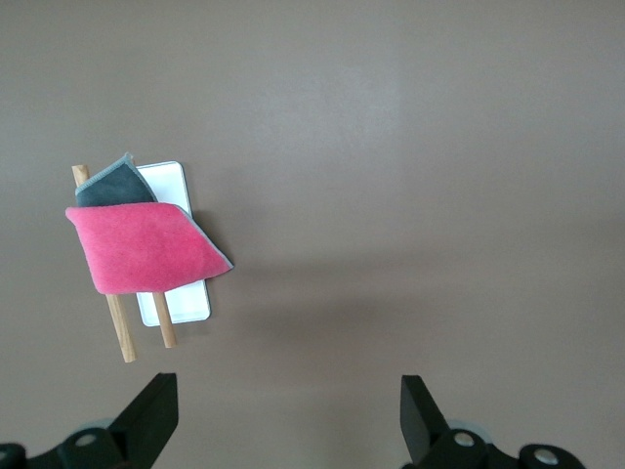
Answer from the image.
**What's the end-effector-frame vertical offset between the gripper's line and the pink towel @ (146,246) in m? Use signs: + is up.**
0.027

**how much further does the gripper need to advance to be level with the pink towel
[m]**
0.288

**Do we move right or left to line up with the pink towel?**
left

